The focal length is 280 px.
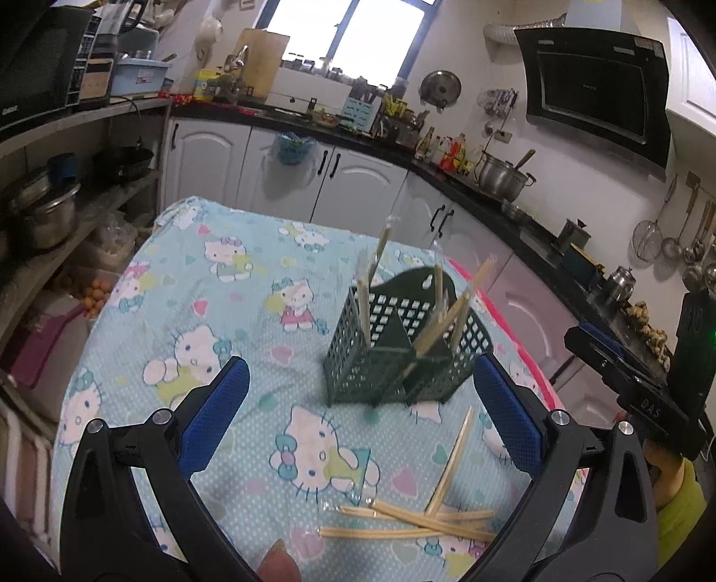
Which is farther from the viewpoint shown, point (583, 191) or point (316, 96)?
point (316, 96)

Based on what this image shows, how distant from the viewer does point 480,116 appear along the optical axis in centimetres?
155.0

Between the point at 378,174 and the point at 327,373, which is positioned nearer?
the point at 327,373

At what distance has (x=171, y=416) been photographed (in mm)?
61

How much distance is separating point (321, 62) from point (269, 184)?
99.0cm

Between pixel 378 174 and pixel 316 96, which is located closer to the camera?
pixel 378 174

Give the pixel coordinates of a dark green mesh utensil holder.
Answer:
(403, 349)

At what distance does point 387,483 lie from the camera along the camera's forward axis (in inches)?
9.21

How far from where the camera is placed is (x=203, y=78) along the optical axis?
1.098 m

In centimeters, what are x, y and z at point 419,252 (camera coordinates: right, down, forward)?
(17.2, -9.2, 75.8)

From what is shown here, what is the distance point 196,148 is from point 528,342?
1509mm

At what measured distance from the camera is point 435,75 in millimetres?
1429

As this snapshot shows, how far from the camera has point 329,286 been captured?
0.482 meters

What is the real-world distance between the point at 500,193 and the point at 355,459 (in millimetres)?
1220

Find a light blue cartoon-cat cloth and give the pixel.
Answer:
[202, 291]

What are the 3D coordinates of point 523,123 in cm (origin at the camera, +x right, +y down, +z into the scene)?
(100.7, -98.3, 123.5)

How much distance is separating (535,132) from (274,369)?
5.633 feet

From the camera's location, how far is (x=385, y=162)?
1.298 metres

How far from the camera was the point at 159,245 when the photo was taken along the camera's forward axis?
0.393 metres
